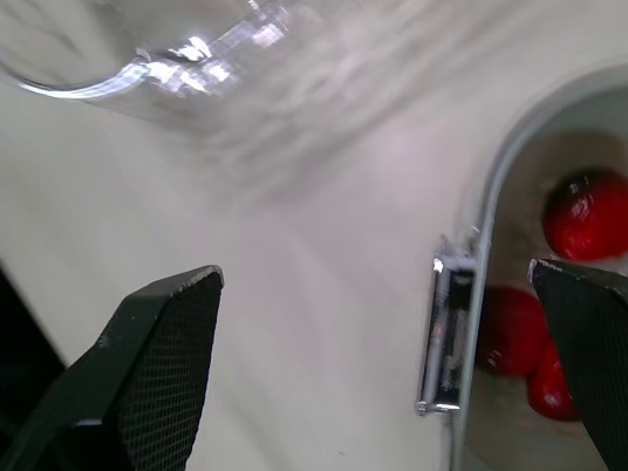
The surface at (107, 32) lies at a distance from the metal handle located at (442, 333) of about 0.198 metres.
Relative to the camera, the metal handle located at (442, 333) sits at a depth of 0.124 metres.
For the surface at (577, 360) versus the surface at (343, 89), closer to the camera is the surface at (577, 360).
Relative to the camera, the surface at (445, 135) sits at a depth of 0.190 metres.
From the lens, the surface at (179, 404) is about 0.075 metres away.
